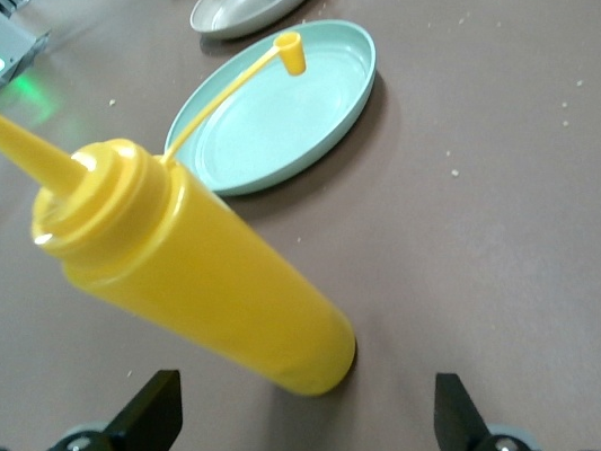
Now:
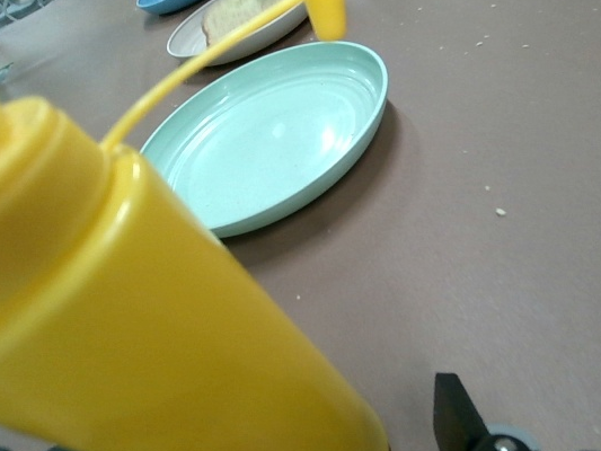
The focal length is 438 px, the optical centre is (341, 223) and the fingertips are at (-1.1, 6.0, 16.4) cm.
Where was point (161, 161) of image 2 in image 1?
[191, 129]
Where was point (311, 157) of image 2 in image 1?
[312, 126]
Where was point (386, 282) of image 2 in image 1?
[364, 228]
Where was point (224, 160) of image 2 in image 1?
[243, 129]
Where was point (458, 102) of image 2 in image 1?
[436, 76]
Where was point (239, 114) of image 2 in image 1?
[254, 88]
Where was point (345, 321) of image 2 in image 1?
[332, 257]
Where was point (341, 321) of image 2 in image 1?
[329, 257]
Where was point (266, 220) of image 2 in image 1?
[275, 180]
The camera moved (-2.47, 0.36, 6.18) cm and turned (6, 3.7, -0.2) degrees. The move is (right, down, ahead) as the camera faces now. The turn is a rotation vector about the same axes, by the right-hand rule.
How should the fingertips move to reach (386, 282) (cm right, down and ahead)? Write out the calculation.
Match in image 1: (364, 228)
Lens distortion: small
Without the rotation = (364, 228) rotated by (-6, -3.7, 0.2) degrees = (336, 274)
Parallax in x = 336 - 386 = -50 px
Pixels from centre = 336 - 341 = -5 px
Depth = (focal length · move right - pixels from centre · move ahead) / parallax = (438 · (-2.47) - (-5) · 6.18) / (-50) = (-1081.86 - (-30.9)) / (-50) = -1050.96 / (-50) = 21.0 cm
Right of the camera = (x - centre x) · depth / focal length = (386 - 341) · 21.0 / 438 = 2.2 cm
Down from the camera = (y - centre y) · depth / focal length = (282 - 223) · 21.0 / 438 = 2.8 cm
From the fingertips = (right, down, depth) - fingertips = (2.2, 2.8, 21.0) - (-1.1, 6.0, 16.4) = (3.3, -3.2, 4.6) cm
If I closed now, would that point be between the fingertips? no
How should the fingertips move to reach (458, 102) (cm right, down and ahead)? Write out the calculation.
Match in image 1: (436, 76)
Lens distortion: small
Without the rotation = (436, 76) rotated by (-6, -3.7, 0.2) degrees = (405, 127)
Parallax in x = 405 - 458 = -53 px
Pixels from centre = 405 - 341 = 64 px
Depth = (focal length · move right - pixels from centre · move ahead) / parallax = (438 · (-2.47) - 64 · 6.18) / (-53) = (-1081.86 - 395.52) / (-53) = -1477.38 / (-53) = 27.9 cm
Right of the camera = (x - centre x) · depth / focal length = (458 - 341) · 27.9 / 438 = 7.5 cm
Down from the camera = (y - centre y) · depth / focal length = (102 - 223) · 27.9 / 438 = -7.7 cm
From the fingertips = (right, down, depth) - fingertips = (7.5, -7.7, 27.9) - (-1.1, 6.0, 16.4) = (8.6, -13.7, 11.5) cm
If I closed now, would that point be between the fingertips? no
